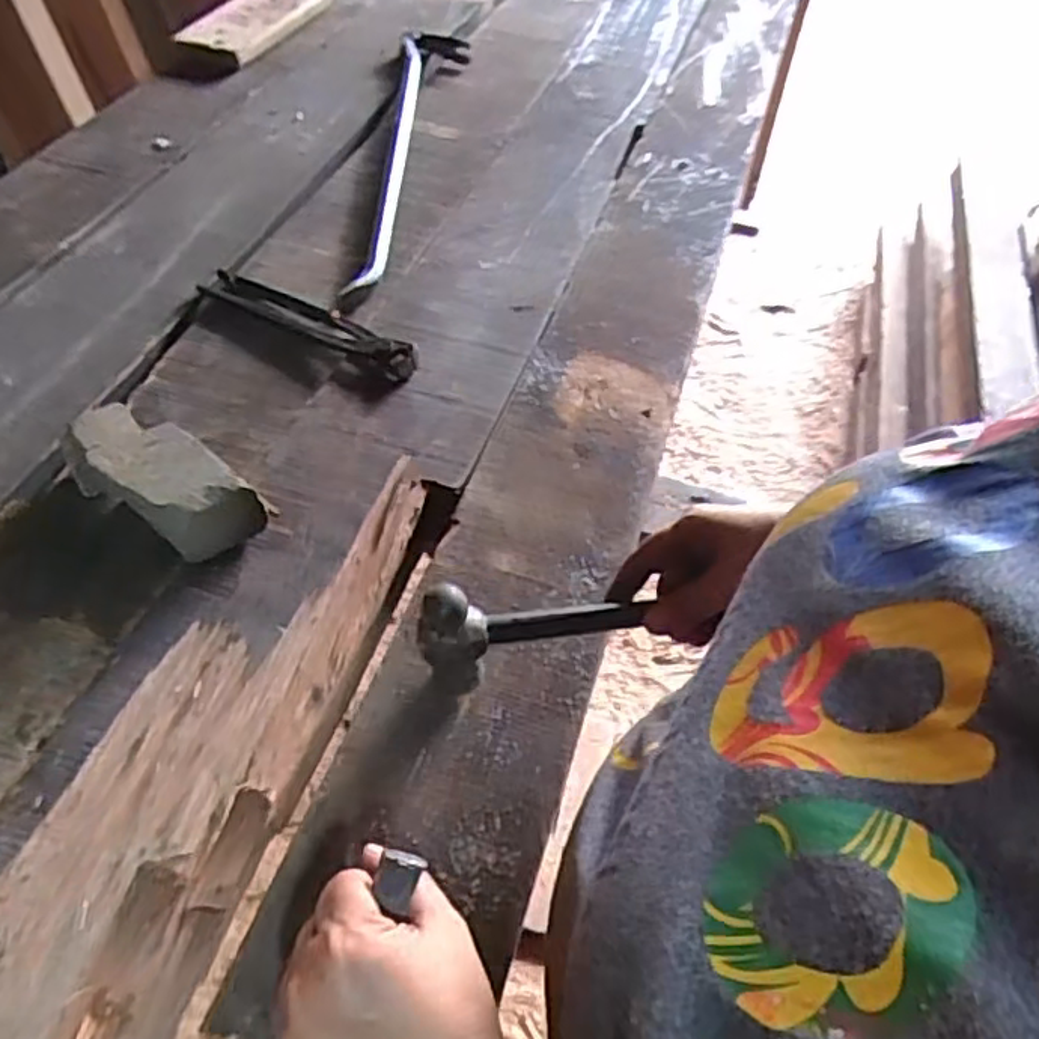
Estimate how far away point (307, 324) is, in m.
0.725
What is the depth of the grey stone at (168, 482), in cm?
58.7
